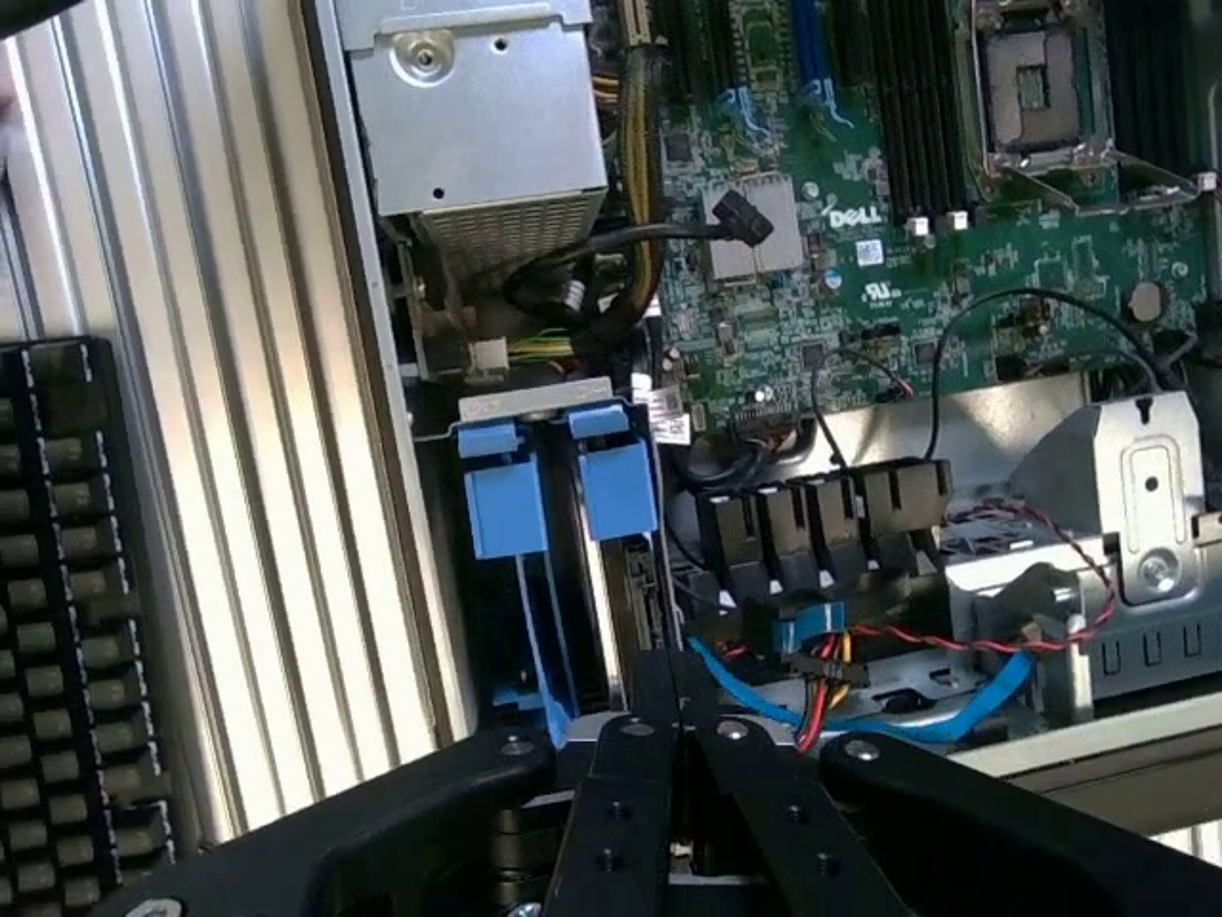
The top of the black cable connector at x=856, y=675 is 19.7 centimeters above the tabletop.
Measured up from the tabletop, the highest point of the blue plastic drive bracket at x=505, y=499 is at 16.3 centimeters.
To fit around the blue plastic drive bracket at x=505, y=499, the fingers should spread 2.1 centimeters.
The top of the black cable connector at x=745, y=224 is 8.7 centimeters above the tabletop.
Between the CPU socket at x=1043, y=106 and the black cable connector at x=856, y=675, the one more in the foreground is the black cable connector.
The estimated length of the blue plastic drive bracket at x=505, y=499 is 3.9 centimeters.
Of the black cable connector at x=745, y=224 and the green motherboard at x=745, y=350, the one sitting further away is the green motherboard.
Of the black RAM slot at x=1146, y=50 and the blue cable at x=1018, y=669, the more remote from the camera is the black RAM slot.
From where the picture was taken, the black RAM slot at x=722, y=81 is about 34.7 centimeters away.
